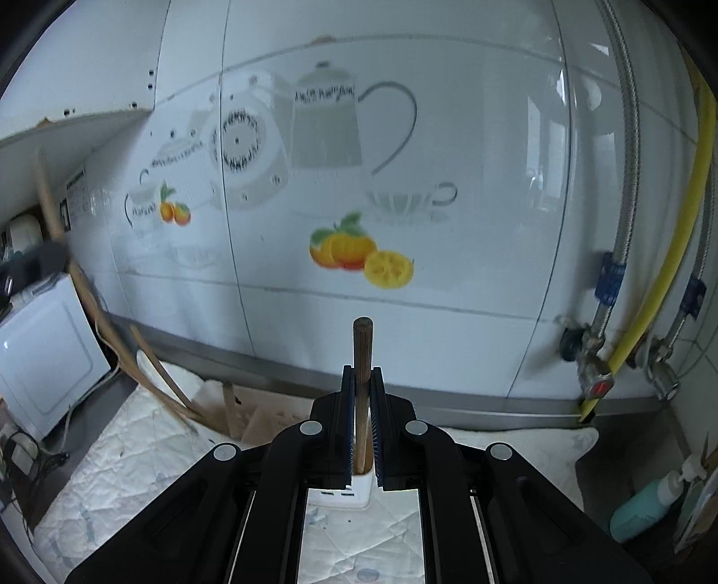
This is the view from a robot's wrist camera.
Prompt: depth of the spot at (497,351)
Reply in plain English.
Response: I'd estimate 258 mm.

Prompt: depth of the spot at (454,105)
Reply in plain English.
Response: I'd estimate 164 mm.

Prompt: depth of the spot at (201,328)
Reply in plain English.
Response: I'd estimate 362 mm.

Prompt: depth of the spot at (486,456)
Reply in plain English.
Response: I'd estimate 65 mm.

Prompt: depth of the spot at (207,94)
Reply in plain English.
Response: I'd estimate 195 mm.

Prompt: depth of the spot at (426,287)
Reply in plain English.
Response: I'd estimate 246 mm.

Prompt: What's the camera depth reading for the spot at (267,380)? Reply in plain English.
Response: Close to 334 mm.

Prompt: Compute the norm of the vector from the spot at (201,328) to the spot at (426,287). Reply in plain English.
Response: Somewhere around 319 mm.

